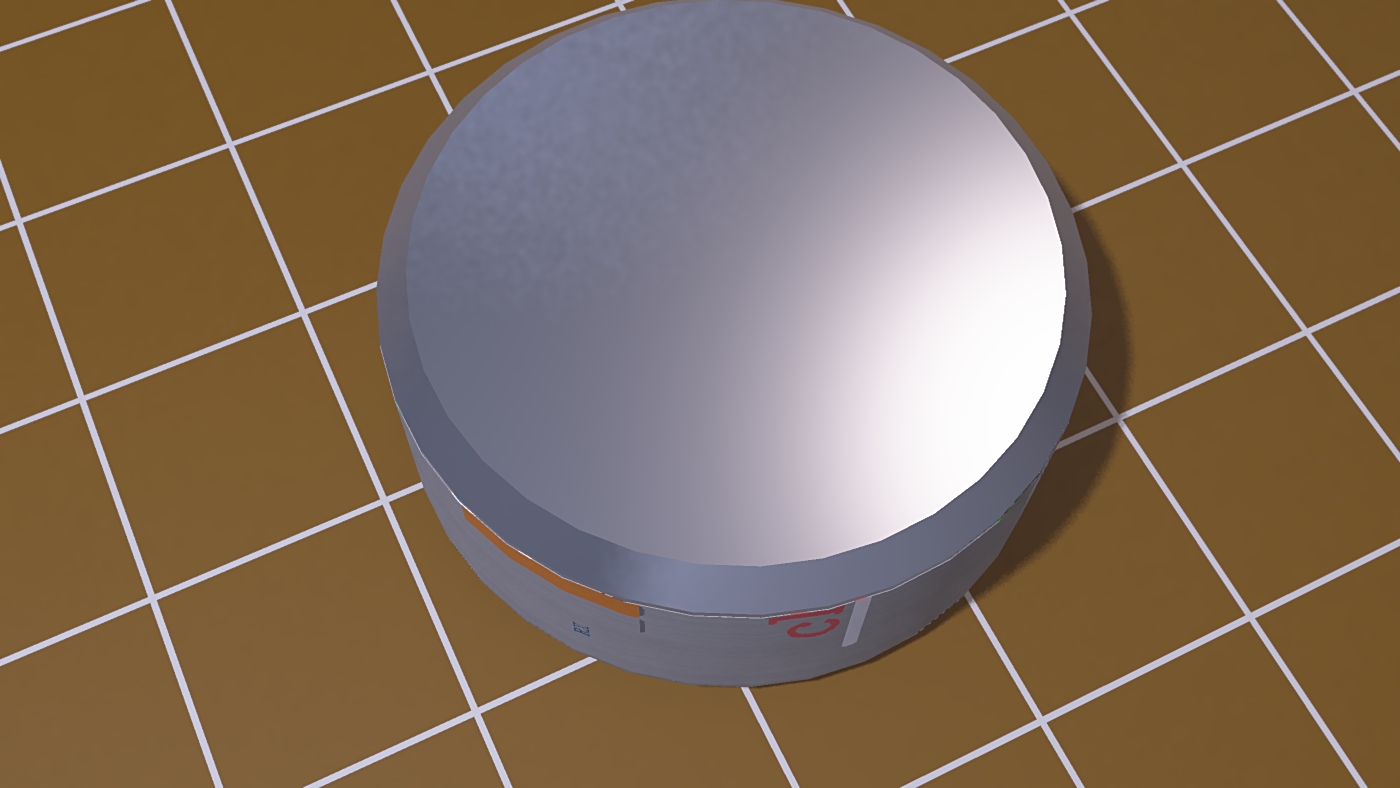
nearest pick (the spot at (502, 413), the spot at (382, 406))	spot at (502, 413)
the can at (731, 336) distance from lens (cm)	18.4
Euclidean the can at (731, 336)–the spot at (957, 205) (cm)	3.3
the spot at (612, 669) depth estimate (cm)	20.2
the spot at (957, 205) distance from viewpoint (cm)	19.3
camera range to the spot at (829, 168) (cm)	19.5
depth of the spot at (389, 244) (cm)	19.2
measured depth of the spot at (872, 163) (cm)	19.5
